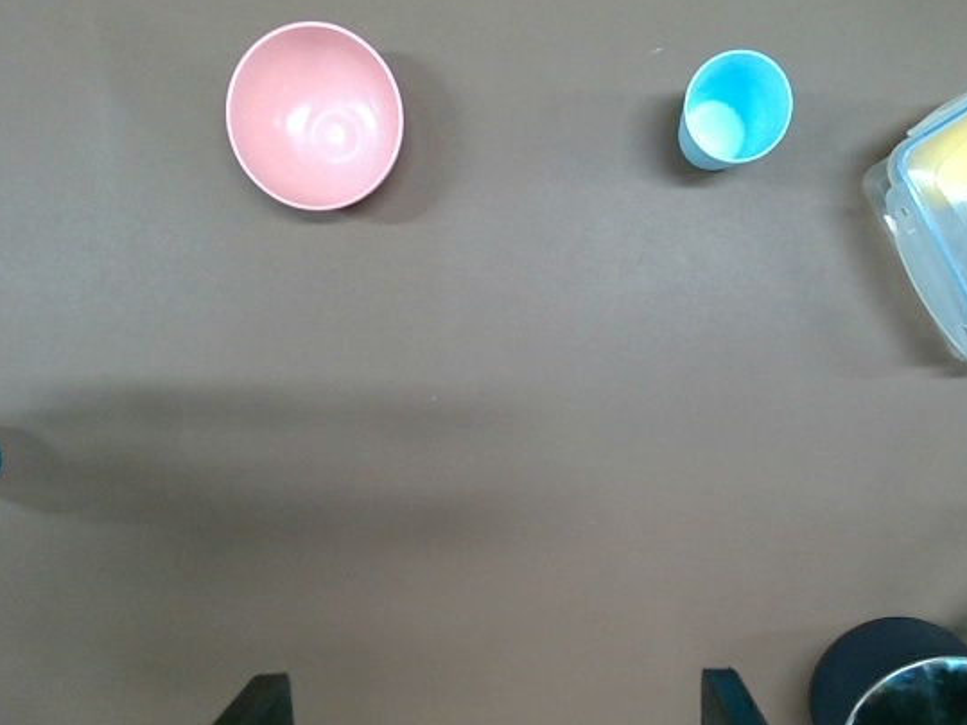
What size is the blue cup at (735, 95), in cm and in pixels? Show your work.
True size ≈ 8.9 cm
Endpoints: (735, 51), (735, 164)
Size in pixels = 164 − 51 = 113 px
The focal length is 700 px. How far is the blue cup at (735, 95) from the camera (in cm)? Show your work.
Depth = focal length × true size ÷ size in pixels = 700 × 8.9 ÷ 113 = 55.1 cm
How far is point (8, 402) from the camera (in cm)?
61.4
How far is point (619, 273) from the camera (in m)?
0.588
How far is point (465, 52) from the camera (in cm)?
55.9
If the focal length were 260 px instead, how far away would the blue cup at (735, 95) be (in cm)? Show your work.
Depth = focal length × true size ÷ size in pixels = 260 × 8.9 ÷ 113 = 20.5 cm
